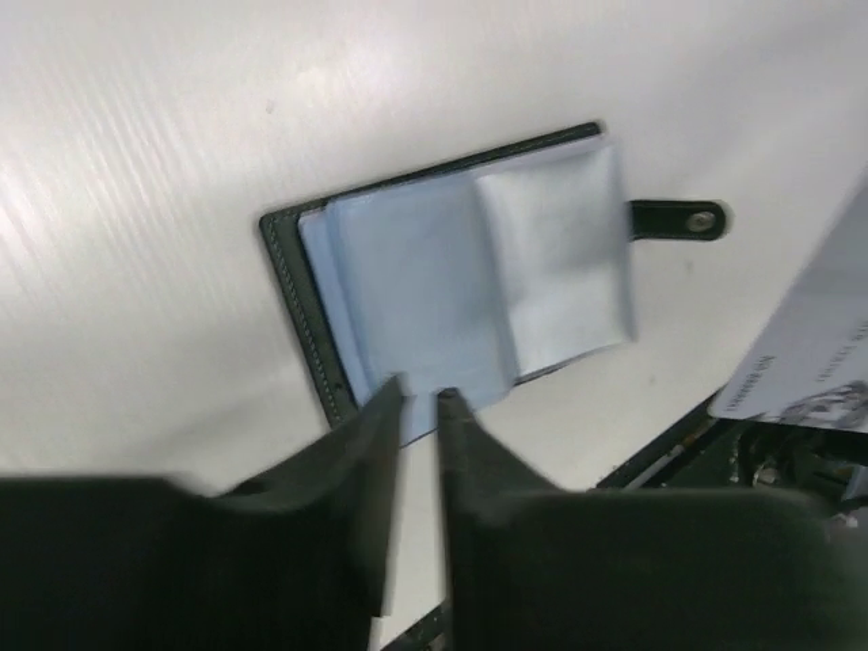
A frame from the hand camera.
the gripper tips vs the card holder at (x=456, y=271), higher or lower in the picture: lower
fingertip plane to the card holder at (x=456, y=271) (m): 0.071
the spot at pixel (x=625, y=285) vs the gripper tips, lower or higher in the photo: higher
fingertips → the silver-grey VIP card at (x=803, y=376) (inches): 3.9
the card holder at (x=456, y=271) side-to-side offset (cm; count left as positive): -1.4
